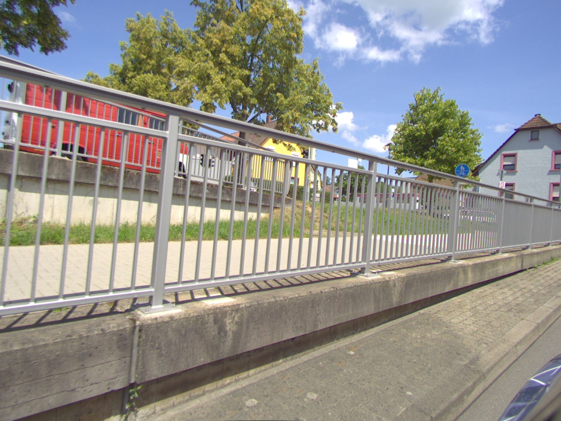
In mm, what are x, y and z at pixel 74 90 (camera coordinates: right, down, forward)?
(-1136, -638, 1851)

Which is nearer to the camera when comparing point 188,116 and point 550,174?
point 188,116

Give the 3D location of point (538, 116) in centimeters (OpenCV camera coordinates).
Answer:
(2428, -853, 3415)

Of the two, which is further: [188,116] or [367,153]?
[367,153]

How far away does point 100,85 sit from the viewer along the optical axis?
1.88 metres

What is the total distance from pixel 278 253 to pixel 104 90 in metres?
3.82

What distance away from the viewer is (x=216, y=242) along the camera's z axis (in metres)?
6.35

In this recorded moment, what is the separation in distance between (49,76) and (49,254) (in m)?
3.07

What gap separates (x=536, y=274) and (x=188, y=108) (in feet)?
26.6

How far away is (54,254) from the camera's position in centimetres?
413

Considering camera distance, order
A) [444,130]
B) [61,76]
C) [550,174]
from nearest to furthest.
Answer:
1. [61,76]
2. [444,130]
3. [550,174]

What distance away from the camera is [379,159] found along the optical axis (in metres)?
3.93

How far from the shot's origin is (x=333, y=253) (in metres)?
5.85

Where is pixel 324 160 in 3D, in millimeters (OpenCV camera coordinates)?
(416, -456, 3340)

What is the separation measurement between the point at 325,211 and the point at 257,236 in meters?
4.28

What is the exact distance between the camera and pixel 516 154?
3490 centimetres

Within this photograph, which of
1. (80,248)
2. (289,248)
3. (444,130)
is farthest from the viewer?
(444,130)

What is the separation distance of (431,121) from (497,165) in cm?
1952

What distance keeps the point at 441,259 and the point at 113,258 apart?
4778 mm

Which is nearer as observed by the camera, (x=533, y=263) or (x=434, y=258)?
(x=434, y=258)

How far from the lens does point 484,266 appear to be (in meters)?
6.03

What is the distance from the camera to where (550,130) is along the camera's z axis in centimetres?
3312

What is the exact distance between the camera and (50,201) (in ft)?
5.82
